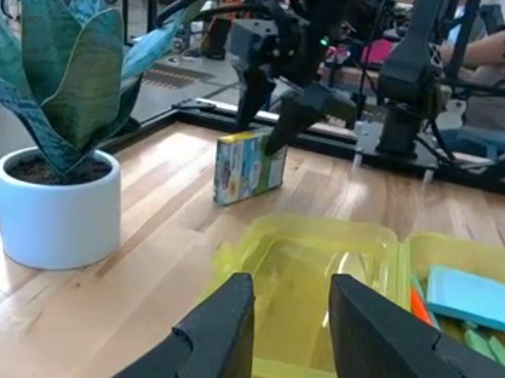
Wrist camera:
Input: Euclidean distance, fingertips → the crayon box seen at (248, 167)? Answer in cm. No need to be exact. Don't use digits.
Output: forty-one centimetres
